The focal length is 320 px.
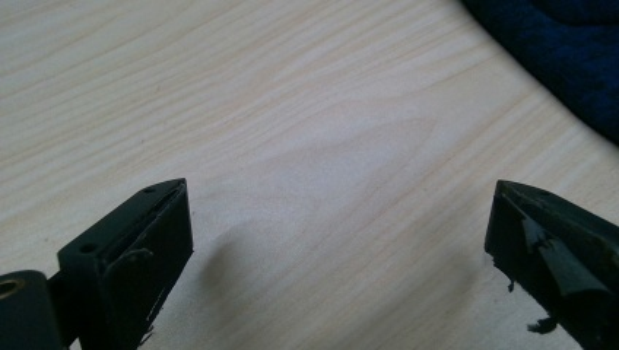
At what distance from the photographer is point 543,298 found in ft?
0.231

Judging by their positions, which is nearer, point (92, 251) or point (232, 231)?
point (92, 251)

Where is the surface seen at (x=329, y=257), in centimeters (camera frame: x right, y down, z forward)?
(0.7, 2.8, 10.7)

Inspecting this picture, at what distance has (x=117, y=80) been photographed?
0.145m

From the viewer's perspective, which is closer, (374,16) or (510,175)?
(510,175)

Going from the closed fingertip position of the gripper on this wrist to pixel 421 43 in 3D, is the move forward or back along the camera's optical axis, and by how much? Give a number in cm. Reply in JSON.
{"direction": "forward", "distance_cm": 3.4}

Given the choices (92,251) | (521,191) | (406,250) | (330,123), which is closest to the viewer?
(92,251)

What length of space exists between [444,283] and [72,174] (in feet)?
0.472

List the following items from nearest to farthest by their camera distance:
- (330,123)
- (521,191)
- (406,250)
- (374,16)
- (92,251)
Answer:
1. (92,251)
2. (521,191)
3. (406,250)
4. (330,123)
5. (374,16)

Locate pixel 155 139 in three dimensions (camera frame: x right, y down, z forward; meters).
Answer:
(-0.064, -0.015, 0.130)

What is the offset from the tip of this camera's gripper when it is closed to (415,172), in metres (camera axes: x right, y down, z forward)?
(0.030, -0.008, 0.005)

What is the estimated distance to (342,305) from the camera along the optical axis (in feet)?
0.328

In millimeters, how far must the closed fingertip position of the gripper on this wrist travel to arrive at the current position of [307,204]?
11

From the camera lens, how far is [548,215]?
2.76 inches

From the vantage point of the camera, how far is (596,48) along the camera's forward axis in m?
0.127

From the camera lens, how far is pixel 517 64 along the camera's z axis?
14.0 centimetres

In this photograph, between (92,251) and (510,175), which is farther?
(510,175)

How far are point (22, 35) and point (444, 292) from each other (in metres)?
0.226

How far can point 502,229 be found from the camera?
0.271 ft

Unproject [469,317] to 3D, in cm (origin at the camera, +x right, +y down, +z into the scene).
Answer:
(4.9, 4.4, 9.7)

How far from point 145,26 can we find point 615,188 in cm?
21.4

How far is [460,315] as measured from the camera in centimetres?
9.7

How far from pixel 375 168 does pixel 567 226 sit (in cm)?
6.3

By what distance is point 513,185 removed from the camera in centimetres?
8.3

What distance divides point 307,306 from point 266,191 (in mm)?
43

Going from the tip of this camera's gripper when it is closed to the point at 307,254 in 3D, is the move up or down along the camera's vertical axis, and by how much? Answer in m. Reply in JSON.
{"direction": "down", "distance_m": 0.019}

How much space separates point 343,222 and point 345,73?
69 millimetres
